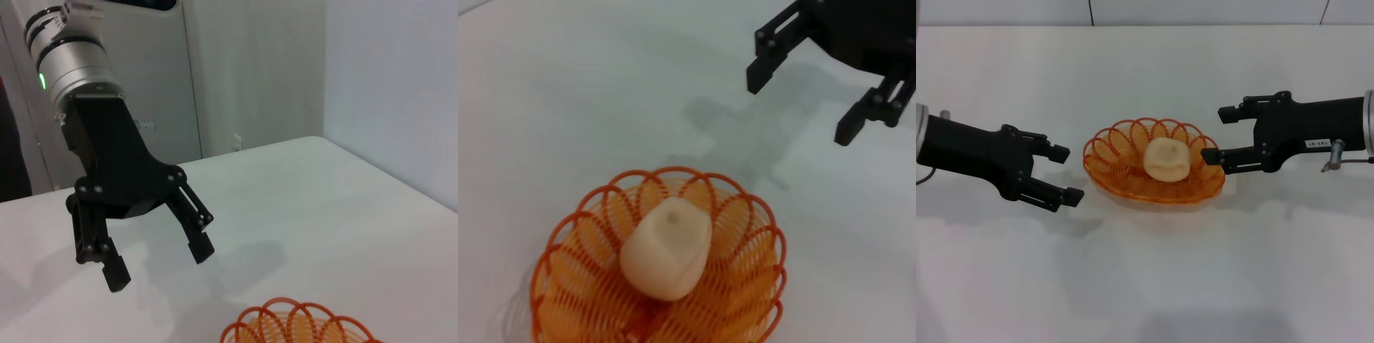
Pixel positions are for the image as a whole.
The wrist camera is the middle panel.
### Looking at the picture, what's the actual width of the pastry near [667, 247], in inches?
1.9 in.

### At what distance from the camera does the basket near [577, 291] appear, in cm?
30.3 cm.

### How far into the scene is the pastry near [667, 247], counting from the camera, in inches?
12.1 in.

